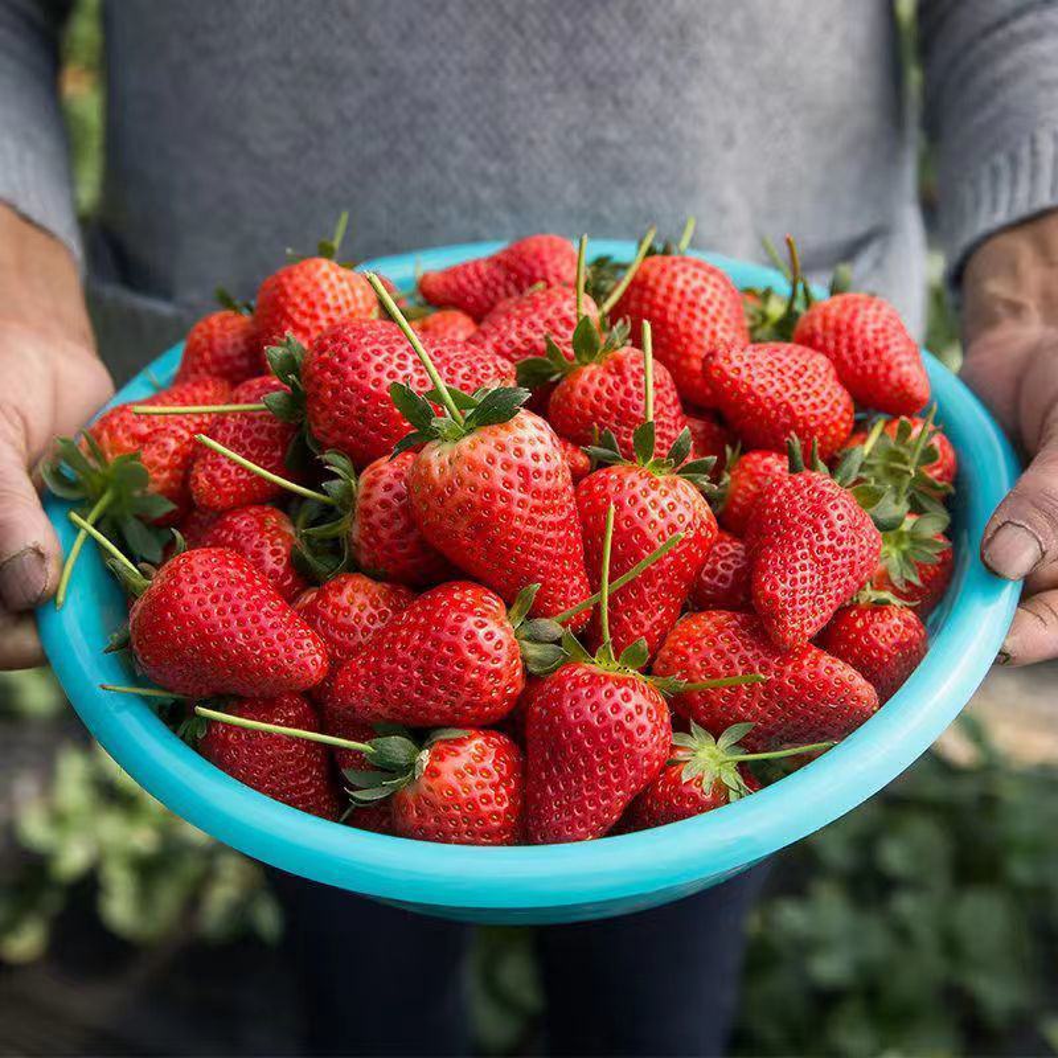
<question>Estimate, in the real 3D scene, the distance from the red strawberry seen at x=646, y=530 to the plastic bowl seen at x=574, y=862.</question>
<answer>107 millimetres</answer>
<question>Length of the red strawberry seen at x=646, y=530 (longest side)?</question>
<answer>70 millimetres</answer>
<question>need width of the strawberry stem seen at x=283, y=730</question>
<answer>2 millimetres</answer>
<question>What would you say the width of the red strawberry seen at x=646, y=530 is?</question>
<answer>40 millimetres</answer>
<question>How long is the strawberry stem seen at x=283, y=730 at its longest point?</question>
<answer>53 millimetres</answer>
